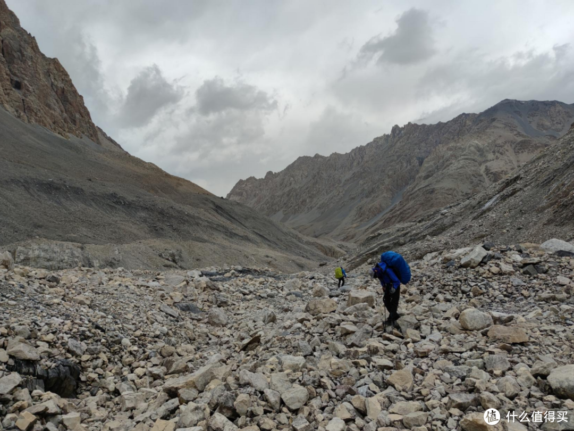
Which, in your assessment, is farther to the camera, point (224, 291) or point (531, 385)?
point (224, 291)

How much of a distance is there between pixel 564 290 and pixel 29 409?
8.76 metres

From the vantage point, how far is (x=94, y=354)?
21.6 ft

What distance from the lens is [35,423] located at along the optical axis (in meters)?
4.49

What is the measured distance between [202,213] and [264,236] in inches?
412

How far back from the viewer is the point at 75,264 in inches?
698

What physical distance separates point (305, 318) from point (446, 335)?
2.73 metres

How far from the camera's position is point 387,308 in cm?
684

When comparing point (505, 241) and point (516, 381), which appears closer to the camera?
point (516, 381)

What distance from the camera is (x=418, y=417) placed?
3662 mm

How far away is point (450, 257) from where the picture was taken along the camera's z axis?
10031 mm

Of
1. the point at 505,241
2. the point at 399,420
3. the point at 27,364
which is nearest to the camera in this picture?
the point at 399,420

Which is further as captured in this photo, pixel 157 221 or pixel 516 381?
pixel 157 221

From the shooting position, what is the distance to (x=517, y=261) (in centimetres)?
834

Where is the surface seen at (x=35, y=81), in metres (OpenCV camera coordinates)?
(-43.92, -23.42, 62.84)

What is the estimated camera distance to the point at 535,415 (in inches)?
139

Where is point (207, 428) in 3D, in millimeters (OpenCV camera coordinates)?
(-937, 2494, 4219)

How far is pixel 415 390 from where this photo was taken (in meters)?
4.27

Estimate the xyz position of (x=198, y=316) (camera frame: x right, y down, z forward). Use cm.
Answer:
(-244, 280, 995)

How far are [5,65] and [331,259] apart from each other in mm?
60805

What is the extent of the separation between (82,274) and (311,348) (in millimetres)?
8751

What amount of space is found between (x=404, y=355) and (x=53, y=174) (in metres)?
38.0

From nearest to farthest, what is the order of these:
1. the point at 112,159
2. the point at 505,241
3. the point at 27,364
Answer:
1. the point at 27,364
2. the point at 505,241
3. the point at 112,159
